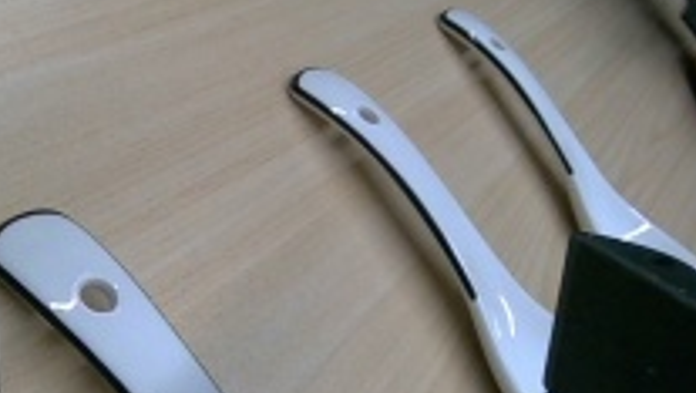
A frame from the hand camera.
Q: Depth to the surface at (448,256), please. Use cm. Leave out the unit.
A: 18.2
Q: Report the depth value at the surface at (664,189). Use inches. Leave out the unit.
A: 12.8
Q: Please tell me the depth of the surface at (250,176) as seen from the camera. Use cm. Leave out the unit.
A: 16.3
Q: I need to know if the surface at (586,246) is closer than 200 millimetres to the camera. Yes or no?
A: yes
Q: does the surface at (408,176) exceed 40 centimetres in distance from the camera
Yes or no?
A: no
